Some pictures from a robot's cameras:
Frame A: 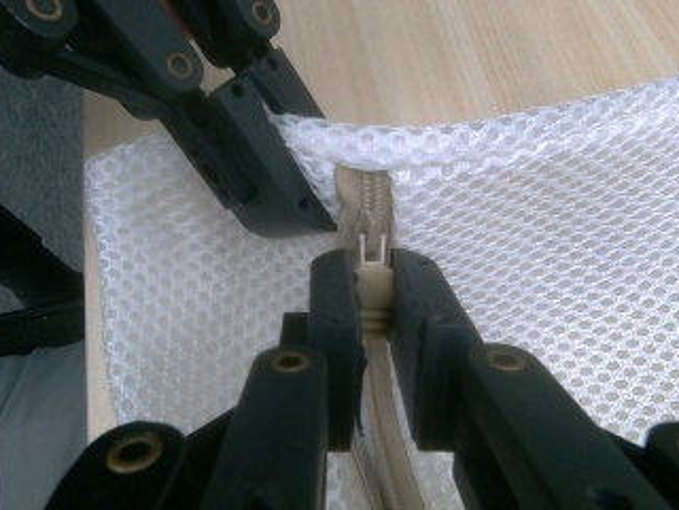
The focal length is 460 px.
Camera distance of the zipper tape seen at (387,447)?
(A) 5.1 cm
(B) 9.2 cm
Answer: B
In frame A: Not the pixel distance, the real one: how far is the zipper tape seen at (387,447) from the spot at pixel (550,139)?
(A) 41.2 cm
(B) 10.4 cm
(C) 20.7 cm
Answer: B
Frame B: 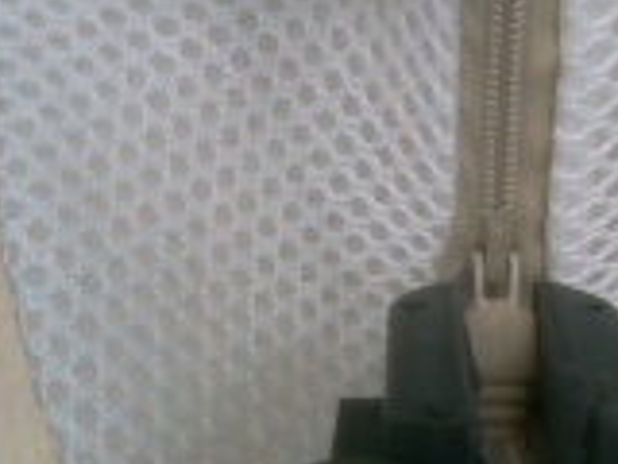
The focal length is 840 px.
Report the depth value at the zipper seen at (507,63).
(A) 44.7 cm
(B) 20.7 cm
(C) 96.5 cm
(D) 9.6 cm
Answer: D
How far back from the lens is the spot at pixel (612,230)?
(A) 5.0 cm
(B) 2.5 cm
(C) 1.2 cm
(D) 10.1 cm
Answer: D
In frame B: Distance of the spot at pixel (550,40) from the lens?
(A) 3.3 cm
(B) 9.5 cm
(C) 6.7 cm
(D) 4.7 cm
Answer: B
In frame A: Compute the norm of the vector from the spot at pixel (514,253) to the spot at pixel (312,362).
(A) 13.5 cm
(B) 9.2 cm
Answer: B
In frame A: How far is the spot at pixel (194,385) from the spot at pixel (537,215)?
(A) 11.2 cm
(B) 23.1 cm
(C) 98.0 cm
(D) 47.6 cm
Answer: A
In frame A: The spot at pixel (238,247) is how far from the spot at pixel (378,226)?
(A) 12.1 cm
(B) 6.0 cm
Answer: B
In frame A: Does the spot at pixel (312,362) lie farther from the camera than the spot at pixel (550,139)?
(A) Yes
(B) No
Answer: B
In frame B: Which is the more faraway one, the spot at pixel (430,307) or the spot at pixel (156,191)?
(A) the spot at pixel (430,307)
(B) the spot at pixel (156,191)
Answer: B
